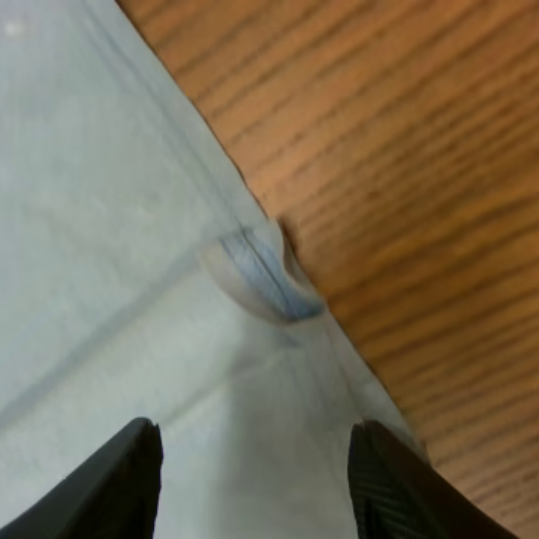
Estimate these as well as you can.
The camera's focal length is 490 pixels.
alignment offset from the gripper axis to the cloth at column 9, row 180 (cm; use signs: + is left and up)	9.0, 2.7
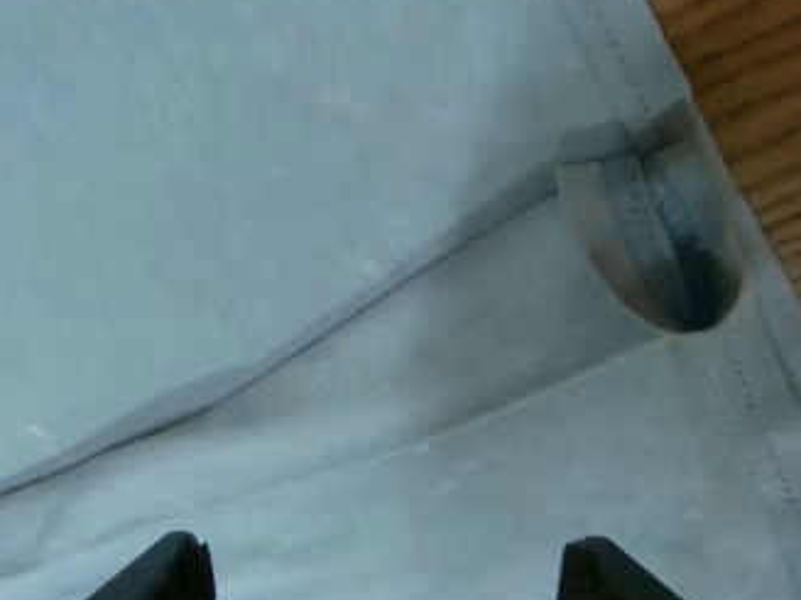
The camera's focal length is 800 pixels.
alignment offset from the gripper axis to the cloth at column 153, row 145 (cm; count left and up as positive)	5.6, 2.3
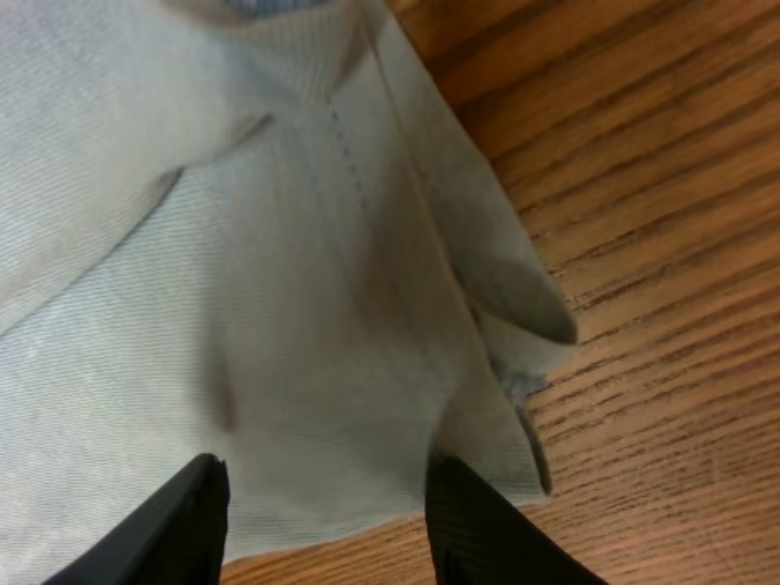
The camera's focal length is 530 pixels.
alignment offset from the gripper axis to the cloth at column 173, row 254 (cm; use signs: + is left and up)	2.8, 3.6
